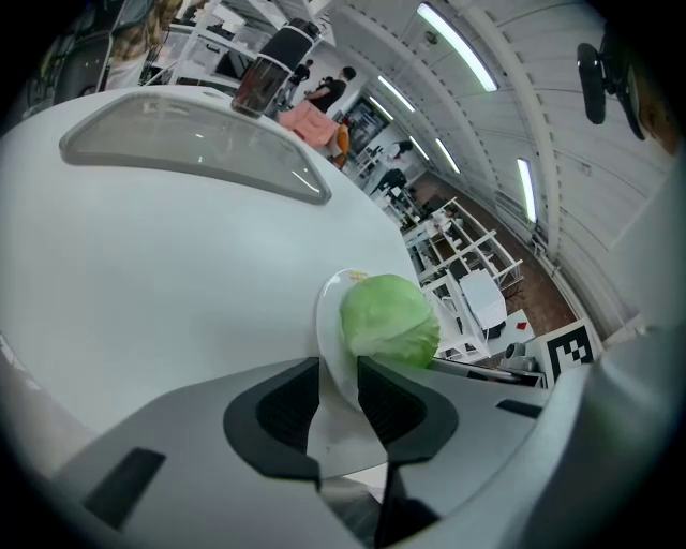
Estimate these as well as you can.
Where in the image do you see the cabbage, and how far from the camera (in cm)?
(387, 318), 11.4 cm

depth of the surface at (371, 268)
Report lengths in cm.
24.7

